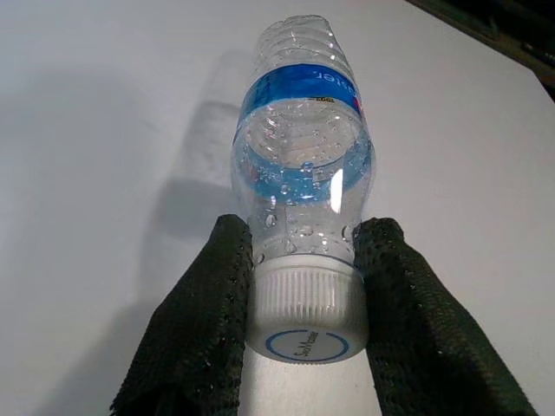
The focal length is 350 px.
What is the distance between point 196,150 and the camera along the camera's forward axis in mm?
187

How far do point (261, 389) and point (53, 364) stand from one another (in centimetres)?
6.9

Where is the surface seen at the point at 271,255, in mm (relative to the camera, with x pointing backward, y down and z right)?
(-90, 13, -2)

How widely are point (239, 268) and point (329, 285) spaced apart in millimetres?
21

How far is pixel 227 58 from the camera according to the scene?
0.238m

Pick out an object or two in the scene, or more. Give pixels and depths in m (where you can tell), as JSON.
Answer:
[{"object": "white cap", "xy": [303, 317], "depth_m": 0.076}, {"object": "clear plastic water bottle", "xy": [303, 165]}]

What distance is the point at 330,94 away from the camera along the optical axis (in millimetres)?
121

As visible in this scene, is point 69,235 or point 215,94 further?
point 215,94

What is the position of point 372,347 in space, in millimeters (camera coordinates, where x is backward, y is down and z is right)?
(-81, 34, 22)

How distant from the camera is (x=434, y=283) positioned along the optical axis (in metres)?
0.069

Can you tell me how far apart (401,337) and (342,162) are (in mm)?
56

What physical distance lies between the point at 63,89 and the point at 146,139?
0.047m

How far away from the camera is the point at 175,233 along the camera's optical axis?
0.507 ft

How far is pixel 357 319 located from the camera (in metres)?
0.079

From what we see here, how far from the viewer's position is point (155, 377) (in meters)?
0.056

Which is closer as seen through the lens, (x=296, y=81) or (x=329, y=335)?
(x=329, y=335)

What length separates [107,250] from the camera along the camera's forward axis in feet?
0.454
